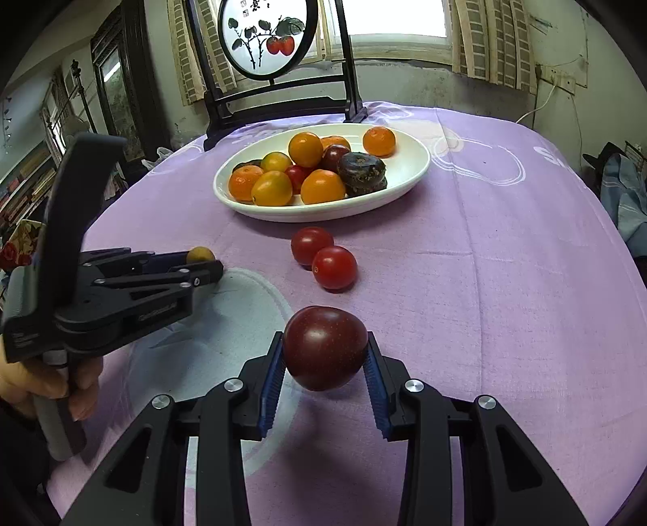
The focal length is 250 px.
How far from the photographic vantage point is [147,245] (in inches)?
10.19

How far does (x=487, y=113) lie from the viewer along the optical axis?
708 millimetres

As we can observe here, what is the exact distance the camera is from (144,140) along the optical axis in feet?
3.51

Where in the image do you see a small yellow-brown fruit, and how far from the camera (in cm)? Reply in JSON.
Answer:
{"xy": [200, 255], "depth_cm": 19.6}

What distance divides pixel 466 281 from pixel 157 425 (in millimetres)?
193

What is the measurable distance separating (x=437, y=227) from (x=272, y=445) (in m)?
0.21

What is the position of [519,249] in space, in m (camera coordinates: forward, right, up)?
(0.169, 0.170, 0.023)

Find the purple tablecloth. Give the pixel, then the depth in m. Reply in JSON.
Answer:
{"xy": [506, 283], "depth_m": 0.153}

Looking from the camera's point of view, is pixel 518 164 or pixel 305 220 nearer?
pixel 305 220

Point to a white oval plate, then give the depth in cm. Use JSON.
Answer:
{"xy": [409, 182], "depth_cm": 19.4}

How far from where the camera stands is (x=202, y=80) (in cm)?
78.3

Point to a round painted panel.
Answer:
(267, 35)

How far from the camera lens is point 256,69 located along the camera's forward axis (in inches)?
15.47

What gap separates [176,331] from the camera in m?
0.17

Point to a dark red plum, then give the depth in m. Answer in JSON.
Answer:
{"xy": [324, 353], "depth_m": 0.093}

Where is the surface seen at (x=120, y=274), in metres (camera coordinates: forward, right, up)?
(0.144, -0.158, 0.000)

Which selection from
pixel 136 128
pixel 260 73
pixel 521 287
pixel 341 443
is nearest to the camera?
pixel 341 443

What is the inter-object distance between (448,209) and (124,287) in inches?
10.45

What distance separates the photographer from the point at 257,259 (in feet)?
0.68

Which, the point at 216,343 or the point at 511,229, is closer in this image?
the point at 216,343

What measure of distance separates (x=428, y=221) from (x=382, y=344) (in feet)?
0.42

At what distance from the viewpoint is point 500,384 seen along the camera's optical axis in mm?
109
